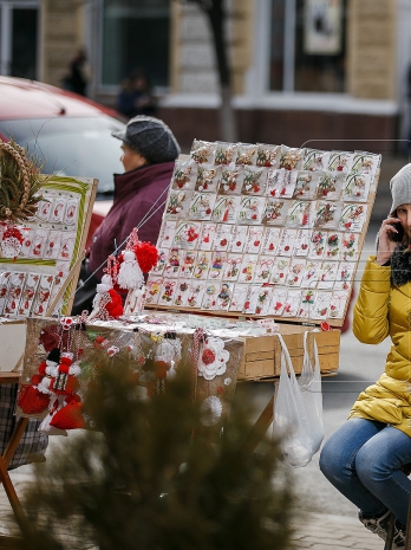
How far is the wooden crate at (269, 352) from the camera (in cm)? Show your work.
Edge pixels: (242, 352), (339, 352)
Physical size ≈ 32.9 cm
Size in pixels = 339 - 242 = 97 px
Focal length ≈ 2500 px
Distance = focal length · physical size / size in pixels = 2500 · 32.9 / 97 = 847.9 cm
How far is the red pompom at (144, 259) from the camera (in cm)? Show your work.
Edge pixels: (145, 241), (145, 273)
Physical size ≈ 11.6 cm
Size in pixels = 273 - 241 = 32 px
Distance = focal length · physical size / size in pixels = 2500 · 11.6 / 32 = 906.2 cm
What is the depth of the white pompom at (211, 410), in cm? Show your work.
Edge pixels: (211, 395), (211, 426)
Physical size ≈ 9.4 cm
Size in pixels = 426 - 395 = 31 px
Distance = focal length · physical size / size in pixels = 2500 · 9.4 / 31 = 758.1 cm
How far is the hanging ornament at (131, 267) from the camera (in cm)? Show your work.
Edge pixels: (129, 250), (129, 290)
Physical size ≈ 14.4 cm
Size in pixels = 290 - 250 = 40 px
Distance = focal length · physical size / size in pixels = 2500 · 14.4 / 40 = 900.0 cm
